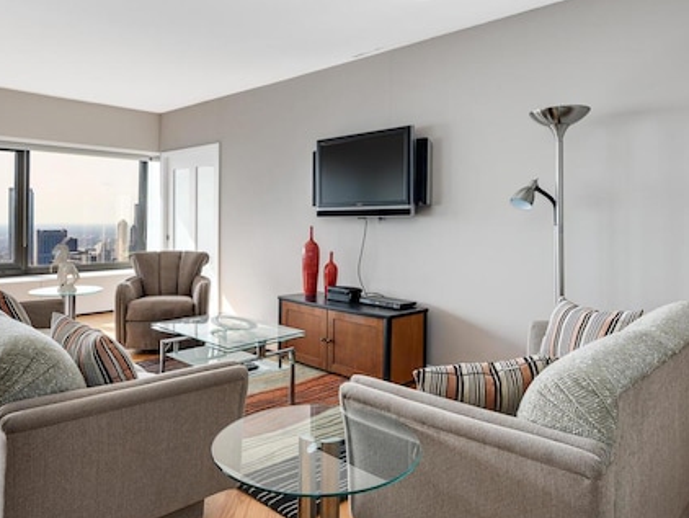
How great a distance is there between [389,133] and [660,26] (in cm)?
177

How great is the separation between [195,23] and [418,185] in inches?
74.5

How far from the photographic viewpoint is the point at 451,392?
5.87 feet

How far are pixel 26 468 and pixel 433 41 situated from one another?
3.54m

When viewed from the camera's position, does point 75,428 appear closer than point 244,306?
Yes

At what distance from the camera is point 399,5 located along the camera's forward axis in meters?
3.33

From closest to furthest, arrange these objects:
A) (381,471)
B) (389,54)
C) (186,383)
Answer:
(381,471) < (186,383) < (389,54)

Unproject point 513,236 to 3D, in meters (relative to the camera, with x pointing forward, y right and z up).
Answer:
(3.61, 1.06, 0.15)

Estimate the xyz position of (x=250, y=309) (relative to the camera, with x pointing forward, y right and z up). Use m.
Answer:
(5.58, -0.94, -0.49)

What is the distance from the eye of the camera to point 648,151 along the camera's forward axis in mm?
3067

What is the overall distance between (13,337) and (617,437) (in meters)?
1.72

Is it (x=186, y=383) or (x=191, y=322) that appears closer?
(x=186, y=383)

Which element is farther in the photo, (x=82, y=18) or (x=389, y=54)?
(x=389, y=54)

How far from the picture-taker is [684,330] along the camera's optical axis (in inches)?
78.3

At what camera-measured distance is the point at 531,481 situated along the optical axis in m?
1.49

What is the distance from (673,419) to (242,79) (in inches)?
172

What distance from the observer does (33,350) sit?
171 cm

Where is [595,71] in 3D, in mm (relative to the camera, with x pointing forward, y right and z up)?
(3225, 1432, 1080)

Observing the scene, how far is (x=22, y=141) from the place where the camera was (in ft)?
18.6

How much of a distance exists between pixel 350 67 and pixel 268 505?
3373 mm

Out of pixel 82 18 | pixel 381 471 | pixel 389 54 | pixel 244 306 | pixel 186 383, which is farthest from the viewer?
pixel 244 306

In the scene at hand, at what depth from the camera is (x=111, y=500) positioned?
1832 mm

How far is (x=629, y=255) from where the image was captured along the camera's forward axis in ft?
10.4
